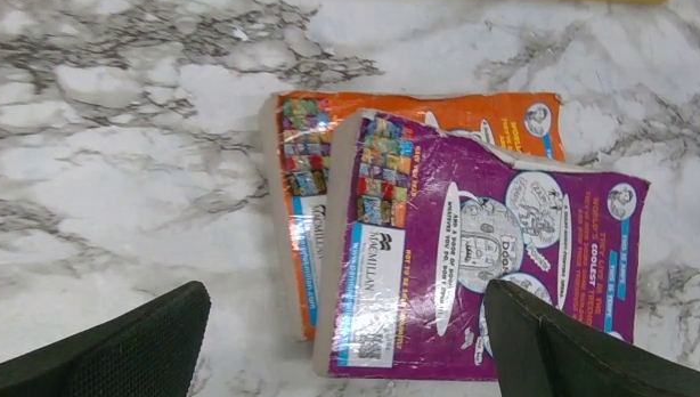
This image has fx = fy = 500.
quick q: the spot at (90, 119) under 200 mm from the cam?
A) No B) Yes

A

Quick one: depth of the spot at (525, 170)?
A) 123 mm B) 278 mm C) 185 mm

B

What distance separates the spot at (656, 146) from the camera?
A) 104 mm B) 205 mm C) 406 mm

C

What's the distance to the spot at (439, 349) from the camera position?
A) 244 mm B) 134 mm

A

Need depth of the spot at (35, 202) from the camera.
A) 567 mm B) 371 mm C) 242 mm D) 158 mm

C

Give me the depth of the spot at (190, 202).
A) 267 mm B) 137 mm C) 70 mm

A

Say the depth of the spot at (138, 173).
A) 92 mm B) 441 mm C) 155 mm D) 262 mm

D

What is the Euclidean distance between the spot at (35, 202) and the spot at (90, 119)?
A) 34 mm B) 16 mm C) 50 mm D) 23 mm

C

